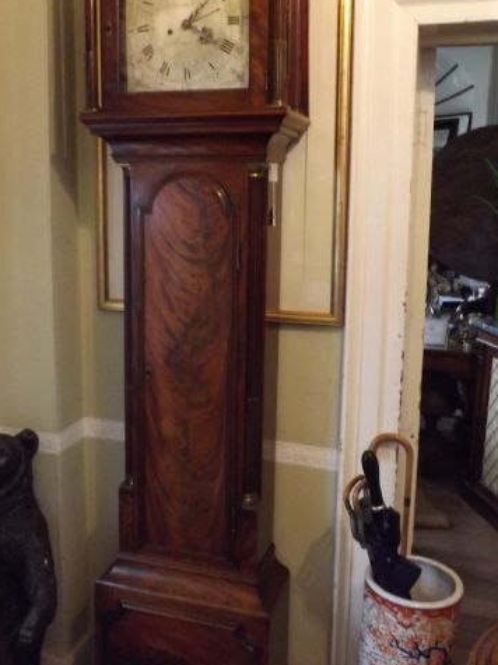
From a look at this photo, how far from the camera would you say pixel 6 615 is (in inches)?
66.3

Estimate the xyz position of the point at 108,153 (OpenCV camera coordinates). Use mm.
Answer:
(-347, -442, 1685)

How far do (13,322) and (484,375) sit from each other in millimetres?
2118

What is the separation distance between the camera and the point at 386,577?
150 centimetres

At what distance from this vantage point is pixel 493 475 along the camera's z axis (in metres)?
3.08

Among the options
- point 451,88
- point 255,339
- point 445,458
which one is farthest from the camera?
point 451,88

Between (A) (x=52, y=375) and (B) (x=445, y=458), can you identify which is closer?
(A) (x=52, y=375)

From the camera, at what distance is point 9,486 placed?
166cm

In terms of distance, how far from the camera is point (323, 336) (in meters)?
1.66

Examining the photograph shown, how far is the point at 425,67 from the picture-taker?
1.66 m

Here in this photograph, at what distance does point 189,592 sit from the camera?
1.55 meters

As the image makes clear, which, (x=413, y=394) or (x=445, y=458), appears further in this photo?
(x=445, y=458)

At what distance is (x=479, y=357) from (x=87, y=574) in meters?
1.95

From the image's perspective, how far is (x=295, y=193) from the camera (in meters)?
1.60

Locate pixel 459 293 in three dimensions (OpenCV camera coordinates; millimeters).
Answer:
(1126, -213, 3773)

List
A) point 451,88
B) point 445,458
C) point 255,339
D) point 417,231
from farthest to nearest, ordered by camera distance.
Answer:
point 451,88 > point 445,458 > point 417,231 > point 255,339

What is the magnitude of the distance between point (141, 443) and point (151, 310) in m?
0.30

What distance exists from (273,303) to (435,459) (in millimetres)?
2226

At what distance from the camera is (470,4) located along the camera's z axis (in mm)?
1438

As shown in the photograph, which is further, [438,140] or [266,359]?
[438,140]

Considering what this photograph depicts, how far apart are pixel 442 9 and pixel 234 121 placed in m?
0.54

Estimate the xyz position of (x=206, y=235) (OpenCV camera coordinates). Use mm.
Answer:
(-87, -197, 1411)

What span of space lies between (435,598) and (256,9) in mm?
1330
